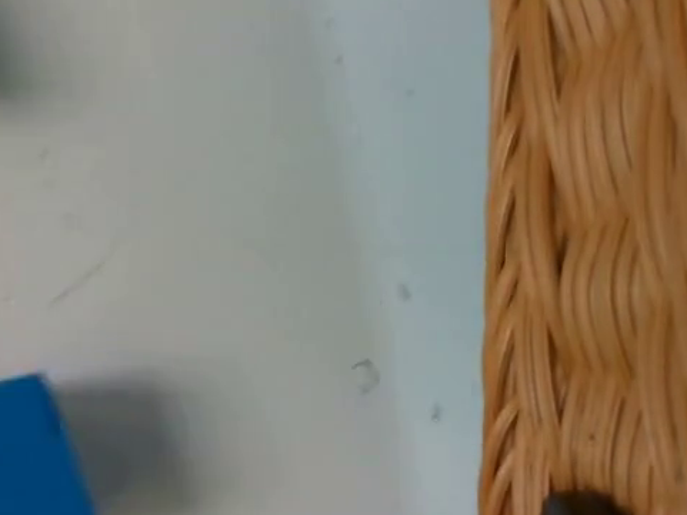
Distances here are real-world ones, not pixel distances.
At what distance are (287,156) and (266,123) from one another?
16 millimetres

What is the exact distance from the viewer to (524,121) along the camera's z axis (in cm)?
12.6

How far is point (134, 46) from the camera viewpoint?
35.0cm

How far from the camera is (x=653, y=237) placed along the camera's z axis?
99mm

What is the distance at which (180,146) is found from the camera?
34.8cm

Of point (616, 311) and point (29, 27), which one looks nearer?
point (616, 311)

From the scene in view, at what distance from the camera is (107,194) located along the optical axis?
324mm

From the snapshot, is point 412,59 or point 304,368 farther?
point 412,59

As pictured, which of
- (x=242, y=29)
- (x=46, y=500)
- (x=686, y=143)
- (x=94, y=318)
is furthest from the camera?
(x=242, y=29)

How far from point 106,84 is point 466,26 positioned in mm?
212

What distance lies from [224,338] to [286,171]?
0.082m

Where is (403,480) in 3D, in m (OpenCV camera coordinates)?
(0.025, 0.093, 0.361)

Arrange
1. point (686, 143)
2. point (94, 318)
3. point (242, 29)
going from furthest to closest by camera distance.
1. point (242, 29)
2. point (94, 318)
3. point (686, 143)

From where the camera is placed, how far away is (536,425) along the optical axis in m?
0.120

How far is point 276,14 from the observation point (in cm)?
39.8

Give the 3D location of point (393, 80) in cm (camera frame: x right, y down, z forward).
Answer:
(2.4, -8.5, 42.8)

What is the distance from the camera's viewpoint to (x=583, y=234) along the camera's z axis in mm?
113

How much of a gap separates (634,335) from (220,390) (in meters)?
0.242

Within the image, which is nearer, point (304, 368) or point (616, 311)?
point (616, 311)

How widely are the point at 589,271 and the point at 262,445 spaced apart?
23.8 cm

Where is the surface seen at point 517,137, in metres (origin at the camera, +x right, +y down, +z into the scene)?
(0.025, -0.017, 0.128)

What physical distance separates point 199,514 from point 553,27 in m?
0.236

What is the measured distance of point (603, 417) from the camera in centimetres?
10.7
